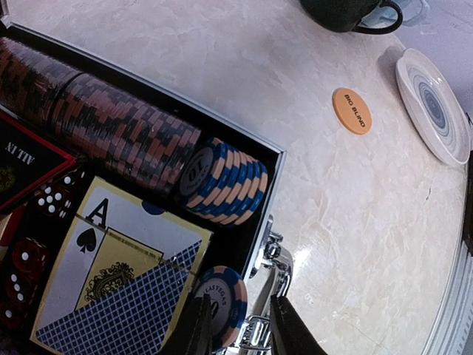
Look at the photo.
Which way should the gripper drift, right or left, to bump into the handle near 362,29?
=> right
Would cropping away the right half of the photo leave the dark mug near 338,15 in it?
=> no
